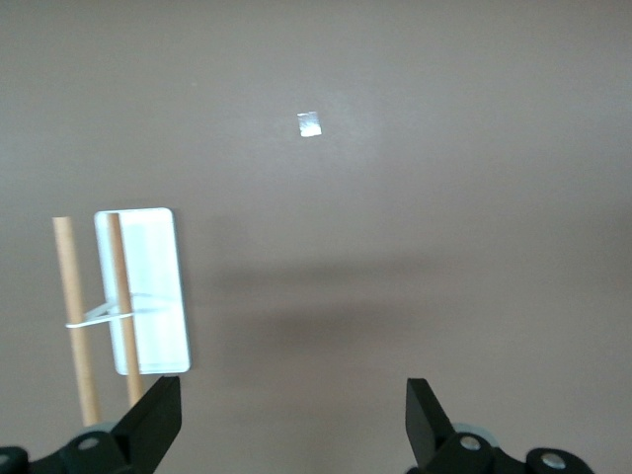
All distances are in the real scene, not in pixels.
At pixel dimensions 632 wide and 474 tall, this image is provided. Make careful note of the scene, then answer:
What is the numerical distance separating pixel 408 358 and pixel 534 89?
400 mm

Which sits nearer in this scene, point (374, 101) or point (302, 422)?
point (374, 101)

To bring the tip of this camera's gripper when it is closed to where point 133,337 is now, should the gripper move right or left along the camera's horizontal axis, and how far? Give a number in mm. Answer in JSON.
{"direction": "left", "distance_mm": 205}

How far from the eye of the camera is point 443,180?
511 millimetres

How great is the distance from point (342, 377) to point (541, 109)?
0.454 m

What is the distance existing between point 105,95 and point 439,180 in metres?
0.458

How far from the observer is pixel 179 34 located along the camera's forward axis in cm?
49.0

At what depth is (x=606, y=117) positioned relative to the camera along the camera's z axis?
1.631 ft

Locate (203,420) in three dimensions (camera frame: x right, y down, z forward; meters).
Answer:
(-0.170, 0.264, 0.561)

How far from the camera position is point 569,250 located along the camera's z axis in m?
0.522

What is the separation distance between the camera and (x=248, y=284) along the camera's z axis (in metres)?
0.533

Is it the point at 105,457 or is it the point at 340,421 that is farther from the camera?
the point at 340,421

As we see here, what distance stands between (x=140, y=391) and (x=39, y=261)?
251 millimetres

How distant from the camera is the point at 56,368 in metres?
0.553

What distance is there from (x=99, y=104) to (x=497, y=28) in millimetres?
527

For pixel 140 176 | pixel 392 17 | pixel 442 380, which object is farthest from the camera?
pixel 442 380

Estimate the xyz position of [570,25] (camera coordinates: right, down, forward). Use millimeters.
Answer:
(319, -275, 483)

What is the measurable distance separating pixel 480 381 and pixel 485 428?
74 mm

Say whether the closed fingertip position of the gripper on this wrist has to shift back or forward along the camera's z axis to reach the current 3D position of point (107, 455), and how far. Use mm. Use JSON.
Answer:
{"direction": "back", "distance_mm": 66}

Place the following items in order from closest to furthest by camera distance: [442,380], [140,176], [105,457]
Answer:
1. [105,457]
2. [140,176]
3. [442,380]

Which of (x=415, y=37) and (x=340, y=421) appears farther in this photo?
(x=340, y=421)

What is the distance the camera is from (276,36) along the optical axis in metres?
0.489

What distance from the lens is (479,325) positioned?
0.538m

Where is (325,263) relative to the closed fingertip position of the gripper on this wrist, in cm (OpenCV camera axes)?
(1.9, -3.2, 36.4)

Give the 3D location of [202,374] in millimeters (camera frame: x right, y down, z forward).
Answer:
(-168, 193, 552)

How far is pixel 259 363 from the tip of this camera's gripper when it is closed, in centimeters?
40.8

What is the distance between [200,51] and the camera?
0.492 metres
